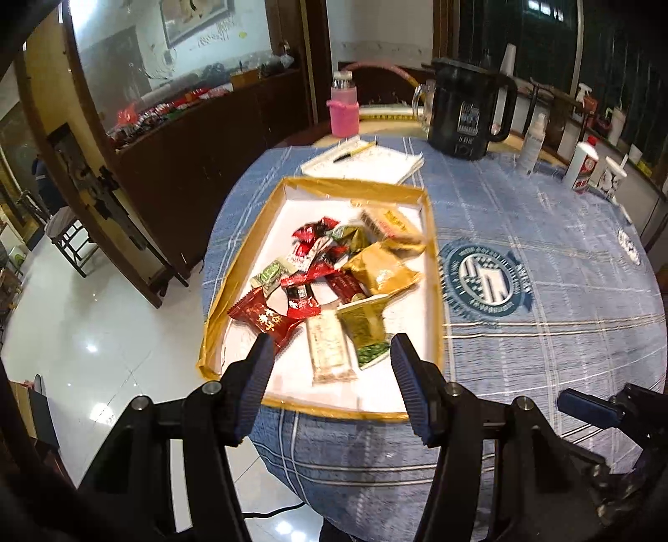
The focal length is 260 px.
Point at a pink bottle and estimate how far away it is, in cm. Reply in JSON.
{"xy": [345, 111], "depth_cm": 55.5}
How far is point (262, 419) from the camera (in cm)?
21.5
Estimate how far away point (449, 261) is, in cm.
31.5
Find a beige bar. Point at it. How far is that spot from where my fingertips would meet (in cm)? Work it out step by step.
Where the fingertips would meet: at (331, 342), depth ≈ 13.1 cm
Beige bar: at (330, 348), depth ≈ 24.4 cm
Ahead = object depth − fingertip depth = 24.4 − 13.1 = 11.3 cm
Right of the fingertips ≈ -0.1 cm
Down from the fingertips ≈ 3.7 cm
Total distance = √(ahead² + right² + down²) = √(11.3² + (-0.1)² + 3.7²) = 11.9 cm
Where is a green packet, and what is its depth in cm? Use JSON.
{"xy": [368, 329], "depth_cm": 23.5}
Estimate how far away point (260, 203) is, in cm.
43.8
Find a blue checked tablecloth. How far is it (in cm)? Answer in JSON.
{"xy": [543, 334], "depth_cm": 23.8}
